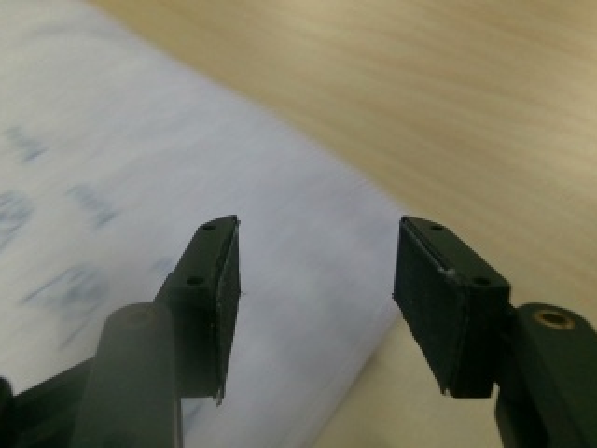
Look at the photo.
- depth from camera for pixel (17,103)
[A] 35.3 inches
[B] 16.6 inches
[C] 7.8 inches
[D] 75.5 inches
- C
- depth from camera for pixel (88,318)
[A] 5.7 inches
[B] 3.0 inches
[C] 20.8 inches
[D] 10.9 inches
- A
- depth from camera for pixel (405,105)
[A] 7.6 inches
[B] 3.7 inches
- A
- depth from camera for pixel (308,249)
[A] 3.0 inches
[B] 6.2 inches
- B
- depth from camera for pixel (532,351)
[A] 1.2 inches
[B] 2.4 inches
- B
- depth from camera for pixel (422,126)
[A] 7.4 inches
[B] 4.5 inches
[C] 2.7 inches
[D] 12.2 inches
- A
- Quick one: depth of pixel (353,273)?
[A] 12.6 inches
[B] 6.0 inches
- B
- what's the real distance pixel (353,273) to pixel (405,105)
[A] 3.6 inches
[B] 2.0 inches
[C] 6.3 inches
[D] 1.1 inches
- A
